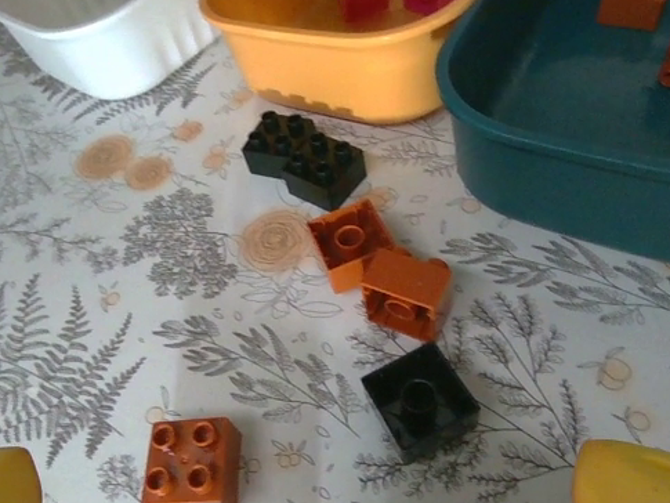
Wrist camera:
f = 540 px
Judging by the picture, is the gripper right of the teal tray located at <544, 170> or left of it?
Answer: left
Based on the image, should the gripper go left or right to approach the white tray located at <89, 32>?
Answer: left
I'm trying to figure out the layout here. Is the teal tray located at <544, 170> on the left or the right of the orange-brown brick located at <191, 463> in the photo?
Answer: right
From the gripper's fingertips, is the black cube located at <420, 401> at most 30cm away in a straight line? Return a boolean.
Answer: True
What depth direction, closer to the camera or farther from it, takes the black cube located at <420, 401> to the white tray located at <89, 32>?
Answer: farther
For moving the orange-brown brick located at <191, 463> to the white tray located at <89, 32>, state the direction in the image: up or down.
Answer: up
Within the camera frame, is the white tray located at <89, 32> situated up or down from the teal tray located at <544, 170>?
Answer: up
